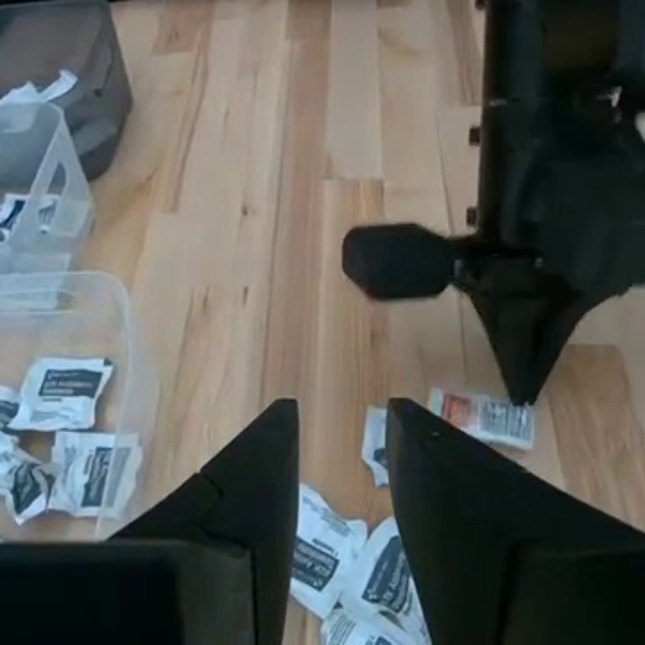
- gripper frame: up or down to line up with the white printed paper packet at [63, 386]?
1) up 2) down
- 2
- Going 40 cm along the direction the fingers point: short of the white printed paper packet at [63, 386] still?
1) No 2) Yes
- 1
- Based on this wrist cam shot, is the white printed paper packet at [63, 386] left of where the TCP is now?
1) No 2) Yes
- 2
